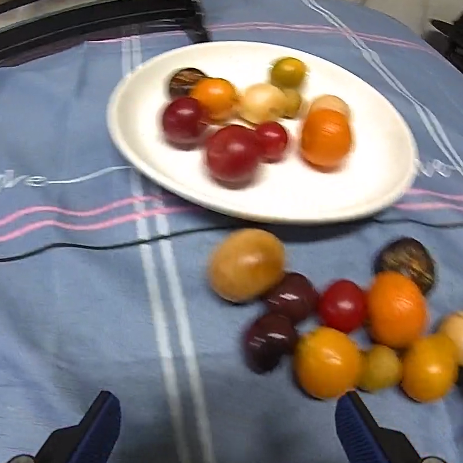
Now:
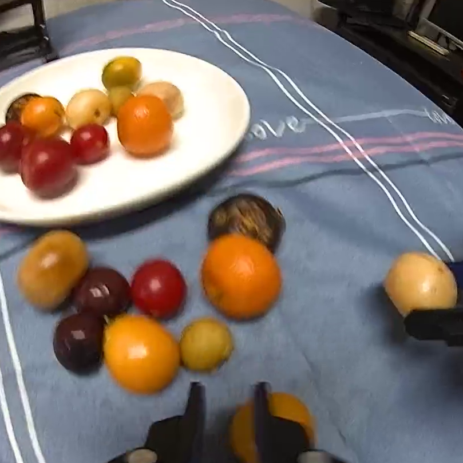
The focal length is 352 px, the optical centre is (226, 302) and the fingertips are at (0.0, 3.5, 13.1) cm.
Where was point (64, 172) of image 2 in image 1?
[252, 165]
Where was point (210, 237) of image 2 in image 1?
[379, 267]
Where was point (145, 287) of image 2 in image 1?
[335, 303]
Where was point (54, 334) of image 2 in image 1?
[245, 328]
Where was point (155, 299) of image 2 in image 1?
[344, 316]
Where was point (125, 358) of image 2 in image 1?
[321, 364]
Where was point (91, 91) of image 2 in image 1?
[269, 87]
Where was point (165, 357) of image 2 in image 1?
[351, 371]
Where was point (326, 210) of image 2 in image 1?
out of view
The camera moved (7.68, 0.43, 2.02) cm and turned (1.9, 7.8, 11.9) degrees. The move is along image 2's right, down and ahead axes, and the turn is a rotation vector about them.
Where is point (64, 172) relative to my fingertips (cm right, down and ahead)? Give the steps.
In image 1: (252, 165)
Lens distortion: too large to triangulate
Depth by eye ≈ 20.2 cm
Right of the camera ≈ -10.6 cm
Down from the camera ≈ -8.5 cm
From the fingertips = (right, down, depth) − fingertips = (-10.6, -8.5, 20.2) − (0.0, 3.5, 13.1) = (-10.6, -12.0, 7.1) cm
Would closing now pinch that exact spot? no
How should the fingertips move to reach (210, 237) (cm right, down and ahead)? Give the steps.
In image 1: (379, 267)
Lens distortion: too large to triangulate
Depth by eye ≈ 20.8 cm
Right of the camera = (x − centre x) × depth ÷ focal length = (210 − 226) × 20.8 ÷ 352 = -0.9 cm
Down from the camera = (y − centre y) × depth ÷ focal length = (237 − 302) × 20.8 ÷ 352 = -3.8 cm
From the fingertips = (right, down, depth) − fingertips = (-0.9, -3.8, 20.8) − (0.0, 3.5, 13.1) = (-0.9, -7.3, 7.7) cm
Would closing now pinch that exact spot? no
